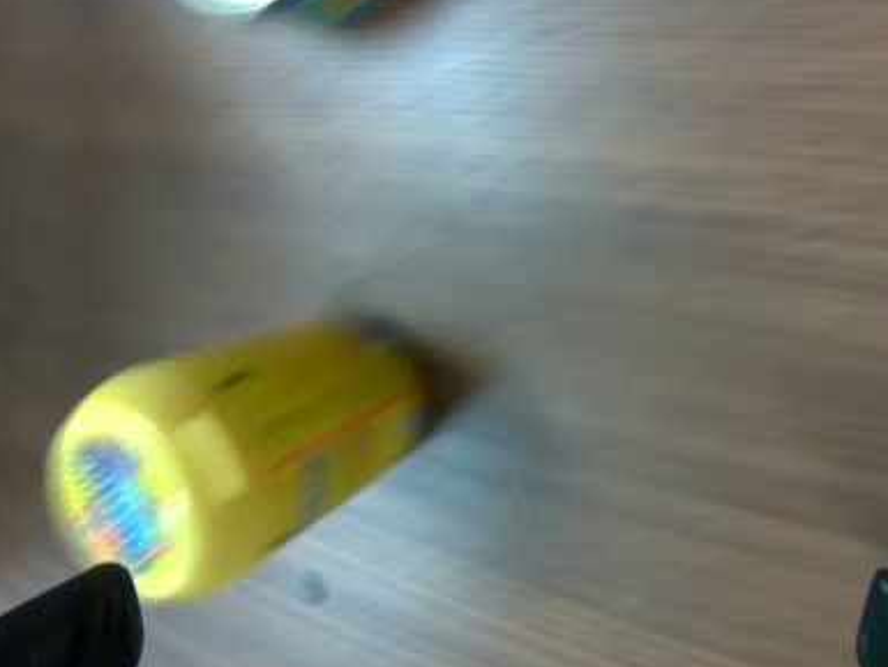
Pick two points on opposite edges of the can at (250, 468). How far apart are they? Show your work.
Physical size: about 5.3 cm
Endpoints: (170, 359), (297, 532)
Size in pixels = sqrt((297 - 170)^2 + (532 - 359)^2) = 215 px
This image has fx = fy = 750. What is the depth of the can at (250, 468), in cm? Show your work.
Depth = focal length * physical size / size in pixels = 750 * 5.3 / 215 = 18.5 cm
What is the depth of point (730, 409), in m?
0.201
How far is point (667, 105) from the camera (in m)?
0.191
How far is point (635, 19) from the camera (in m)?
0.190
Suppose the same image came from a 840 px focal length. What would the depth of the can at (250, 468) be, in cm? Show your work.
Depth = focal length * physical size / size in pixels = 840 * 5.3 / 215 = 20.7 cm
